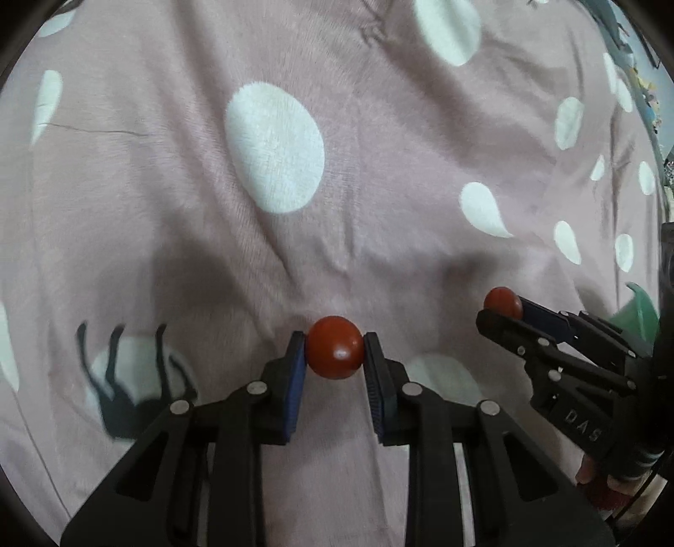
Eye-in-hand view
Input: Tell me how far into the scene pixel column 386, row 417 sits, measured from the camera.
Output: 0.068 metres.
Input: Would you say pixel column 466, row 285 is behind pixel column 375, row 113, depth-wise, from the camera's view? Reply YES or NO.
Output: YES.
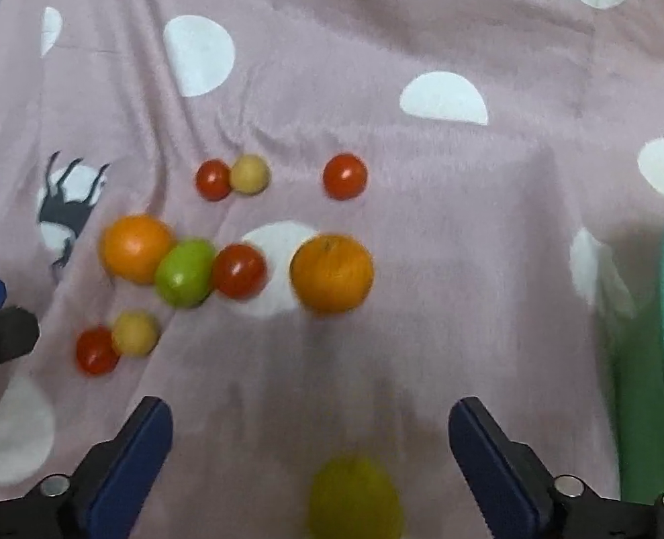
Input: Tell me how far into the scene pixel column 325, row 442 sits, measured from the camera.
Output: 0.160 metres.
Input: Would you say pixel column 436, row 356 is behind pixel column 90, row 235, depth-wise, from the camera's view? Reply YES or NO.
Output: NO.
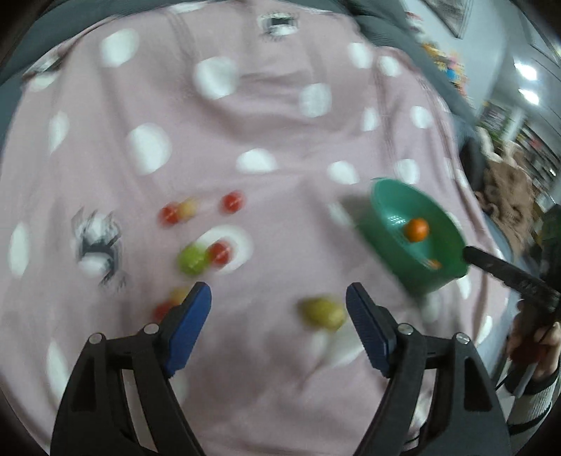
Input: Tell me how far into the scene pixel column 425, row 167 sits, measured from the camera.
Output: 0.472 metres.
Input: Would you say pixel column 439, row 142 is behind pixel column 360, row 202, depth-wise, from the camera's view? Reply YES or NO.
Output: YES.
